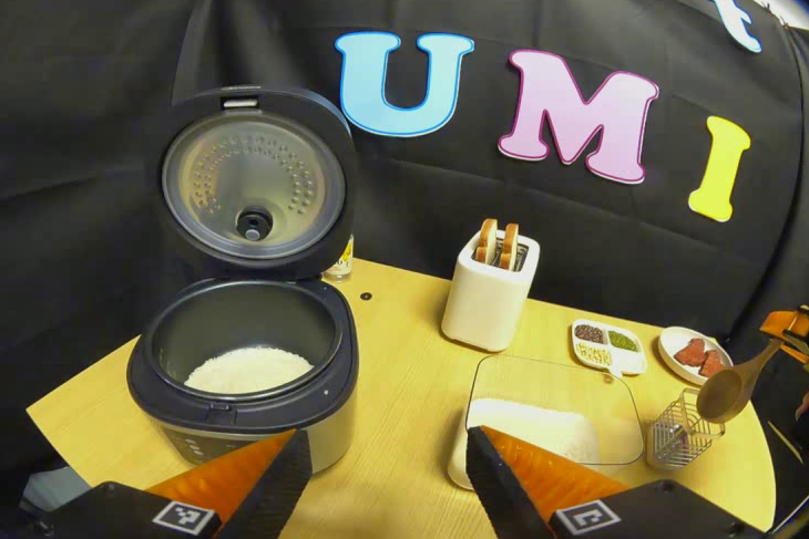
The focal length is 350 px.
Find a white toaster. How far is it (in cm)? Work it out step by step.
Location: (491, 288)
Endpoints: (452, 275), (526, 300)
Apparent size = sqrt((526 - 452)**2 + (300 - 275)**2) = 78 px
Physical size ~ 12.1 cm
Distance = focal length * physical size / apparent size = 350 * 12.1 / 78 = 54.3 cm
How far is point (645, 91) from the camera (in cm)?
52.1
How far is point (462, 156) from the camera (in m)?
0.726
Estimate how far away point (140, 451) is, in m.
0.286
